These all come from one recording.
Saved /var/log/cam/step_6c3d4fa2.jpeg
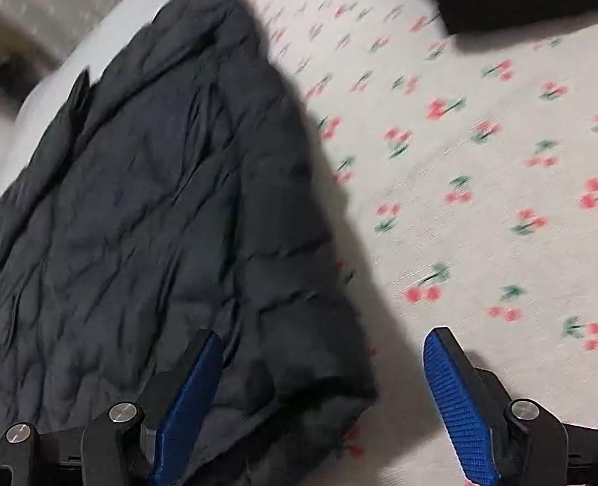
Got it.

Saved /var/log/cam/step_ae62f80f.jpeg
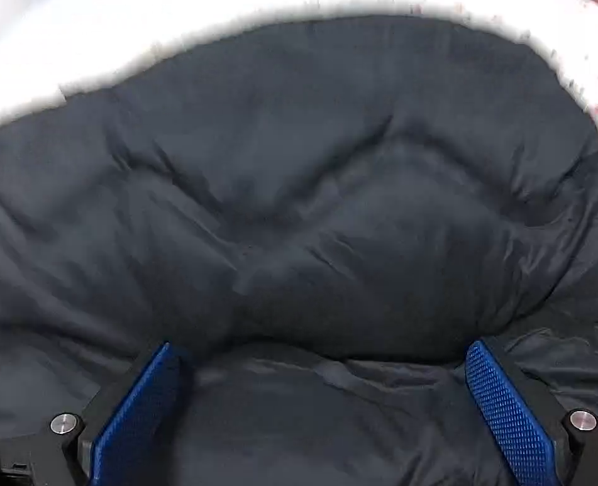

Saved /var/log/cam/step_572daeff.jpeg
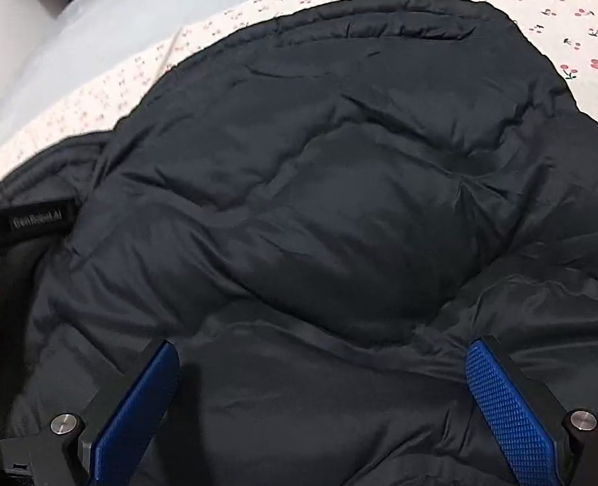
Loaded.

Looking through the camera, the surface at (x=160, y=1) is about fifty-six centimetres away.
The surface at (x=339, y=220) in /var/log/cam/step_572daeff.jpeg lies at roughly fourteen centimetres from the camera.
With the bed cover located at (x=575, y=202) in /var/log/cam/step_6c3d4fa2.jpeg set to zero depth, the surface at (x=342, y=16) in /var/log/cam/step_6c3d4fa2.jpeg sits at fourteen centimetres.
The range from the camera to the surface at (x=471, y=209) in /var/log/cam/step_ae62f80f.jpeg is twelve centimetres.
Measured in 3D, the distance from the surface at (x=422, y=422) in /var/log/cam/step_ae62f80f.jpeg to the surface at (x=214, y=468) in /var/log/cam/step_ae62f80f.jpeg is six centimetres.
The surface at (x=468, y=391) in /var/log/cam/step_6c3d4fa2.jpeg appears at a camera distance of eight centimetres.
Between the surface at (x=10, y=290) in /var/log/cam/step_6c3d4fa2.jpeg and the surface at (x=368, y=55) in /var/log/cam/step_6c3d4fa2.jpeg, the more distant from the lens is the surface at (x=10, y=290) in /var/log/cam/step_6c3d4fa2.jpeg.
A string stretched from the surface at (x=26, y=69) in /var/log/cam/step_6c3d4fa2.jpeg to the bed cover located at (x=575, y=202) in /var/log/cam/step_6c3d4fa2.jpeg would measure two hundred ninety-six centimetres.
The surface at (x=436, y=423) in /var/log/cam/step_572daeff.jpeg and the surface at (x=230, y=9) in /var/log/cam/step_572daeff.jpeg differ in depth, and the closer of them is the surface at (x=436, y=423) in /var/log/cam/step_572daeff.jpeg.
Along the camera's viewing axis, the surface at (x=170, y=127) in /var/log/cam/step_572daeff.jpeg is twenty-one centimetres out.
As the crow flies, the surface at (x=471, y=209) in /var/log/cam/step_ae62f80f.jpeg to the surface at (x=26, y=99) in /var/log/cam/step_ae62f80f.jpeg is forty-nine centimetres.
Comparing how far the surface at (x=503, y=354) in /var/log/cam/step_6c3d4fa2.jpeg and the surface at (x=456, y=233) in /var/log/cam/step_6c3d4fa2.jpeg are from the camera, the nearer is the surface at (x=503, y=354) in /var/log/cam/step_6c3d4fa2.jpeg.
